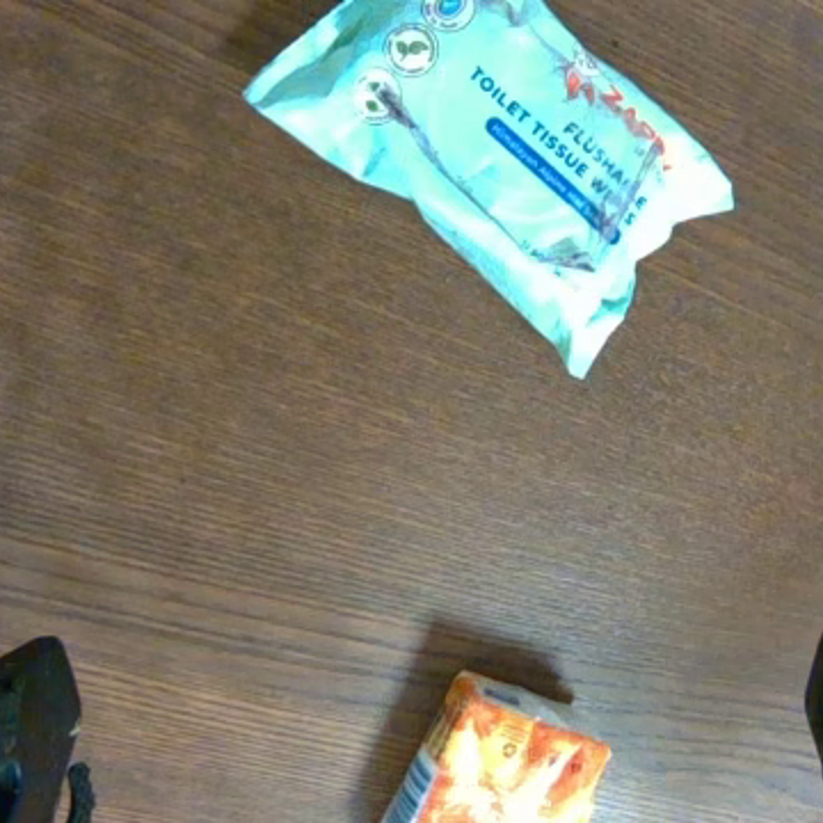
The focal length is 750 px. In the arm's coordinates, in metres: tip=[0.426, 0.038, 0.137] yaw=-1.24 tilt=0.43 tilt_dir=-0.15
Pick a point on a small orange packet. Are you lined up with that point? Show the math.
Small orange packet: pixel (508, 766)
Where the gripper would land: (352, 481)
Error right in the image ≈ 0.048 m
Error up in the image ≈ -0.089 m
Image right, in the arm's axes = (cos(yaw), sin(yaw)) = (cos(-1.24), sin(-1.24)) = (0.325, -0.946)
Image up, in the arm's axes = (-sin(yaw), cos(yaw)) = (0.946, 0.325)
Move = error right * image right + error up * image up = 0.048 * (0.325, -0.946) + (-0.089) * (0.946, 0.325) = (-0.069, -0.074) m
Goal = tip + move = (0.426, 0.038) + (-0.069, -0.074) = (0.357, -0.036) m
Distance to move = sqrt((-0.069)^2 + (-0.074)^2) = 0.101 m
Lined up (within 0.02 m)? 0.101 >= 0.02, so no
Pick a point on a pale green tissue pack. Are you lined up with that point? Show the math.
Pale green tissue pack: pixel (449, 94)
Where the gripper would land: (352, 481)
Error right in the image ≈ 0.023 m
Error up in the image ≈ 0.110 m
Image right, in the arm's axes = (cos(yaw), sin(yaw)) = (cos(-1.24), sin(-1.24)) = (0.325, -0.946)
Image up, in the arm's axes = (-sin(yaw), cos(yaw)) = (0.946, 0.325)
Move = error right * image right + error up * image up = 0.023 * (0.325, -0.946) + 0.110 * (0.946, 0.325) = (0.112, 0.014) m
Goal = tip + move = (0.426, 0.038) + (0.112, 0.014) = (0.538, 0.052) m
Distance to move = sqrt(0.112^2 + 0.014^2) = 0.113 m
Lined up (within 0.02 m)? 0.113 >= 0.02, so no
